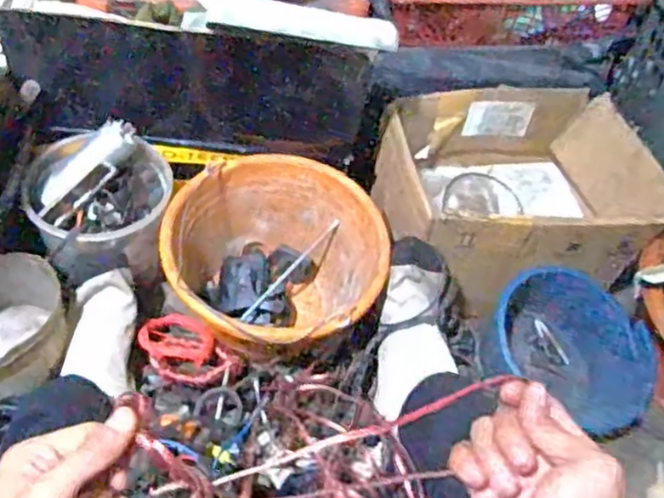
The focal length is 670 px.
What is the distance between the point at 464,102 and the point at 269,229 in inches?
12.21

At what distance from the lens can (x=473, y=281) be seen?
873 mm

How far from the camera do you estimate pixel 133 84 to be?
78.3 centimetres

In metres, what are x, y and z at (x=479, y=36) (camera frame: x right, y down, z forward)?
(0.190, -0.280, 0.890)

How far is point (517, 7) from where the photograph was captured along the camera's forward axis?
2.882 ft

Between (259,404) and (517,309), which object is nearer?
(259,404)

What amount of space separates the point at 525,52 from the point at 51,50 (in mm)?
607

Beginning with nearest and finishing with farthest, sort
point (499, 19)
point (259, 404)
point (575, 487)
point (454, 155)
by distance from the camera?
point (575, 487) → point (259, 404) → point (499, 19) → point (454, 155)

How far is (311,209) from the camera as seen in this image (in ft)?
2.923

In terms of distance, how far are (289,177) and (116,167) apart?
0.220 m

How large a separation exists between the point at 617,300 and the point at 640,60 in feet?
1.041

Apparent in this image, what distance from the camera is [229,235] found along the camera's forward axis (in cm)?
89.2

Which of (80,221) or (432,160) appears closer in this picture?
(80,221)

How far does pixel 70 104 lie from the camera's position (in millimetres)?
765

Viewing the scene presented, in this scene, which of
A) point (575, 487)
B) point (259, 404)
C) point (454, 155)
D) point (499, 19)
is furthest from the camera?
point (454, 155)

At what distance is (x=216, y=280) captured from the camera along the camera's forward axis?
884 mm

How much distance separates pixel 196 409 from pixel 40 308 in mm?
269

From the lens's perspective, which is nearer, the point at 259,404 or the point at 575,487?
the point at 575,487

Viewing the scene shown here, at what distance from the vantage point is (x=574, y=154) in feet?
3.121

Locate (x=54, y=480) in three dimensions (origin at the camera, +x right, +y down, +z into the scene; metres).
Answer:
(-0.145, 0.119, 0.351)

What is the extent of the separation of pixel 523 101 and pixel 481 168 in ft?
0.357

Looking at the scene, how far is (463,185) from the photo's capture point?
97.5 centimetres

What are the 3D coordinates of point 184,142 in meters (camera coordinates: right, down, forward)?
(-0.189, -0.137, 0.832)
